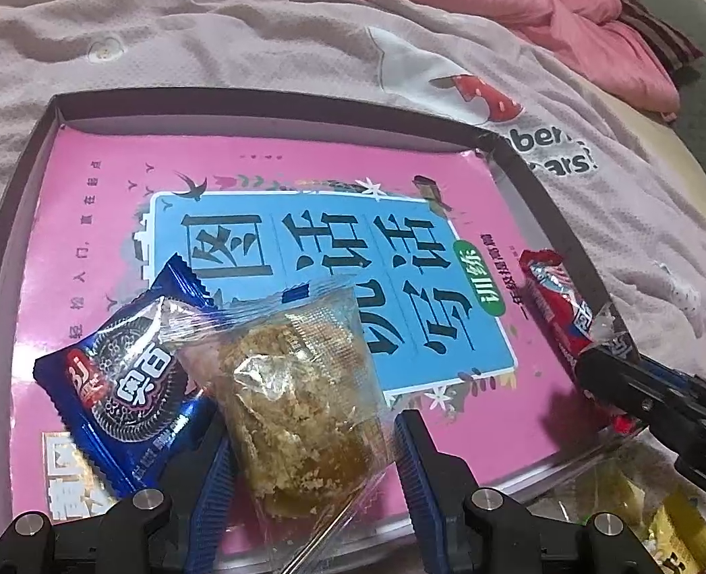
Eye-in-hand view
Query: Of the brown crumbly cake seen at column 305, row 390 and the dark-rimmed tray seen at column 264, row 98, is the latter farther from the camera? (yes/no)
Result: yes
Query: Which is more close to camera, the blue cookie packet seen at column 129, row 390 or the spot at column 285, row 236?
Result: blue cookie packet seen at column 129, row 390
Query: In this picture, how far from the camera is the spot at column 258, row 260, in millimetres?
Result: 181
Query: How far away does the spot at column 370, row 305 sit from the point where this was shot, in millimetres?
Result: 187
Query: whether the spot at column 487, row 342 is farther from the viewer than the spot at column 108, row 301
(yes/no)
Result: yes
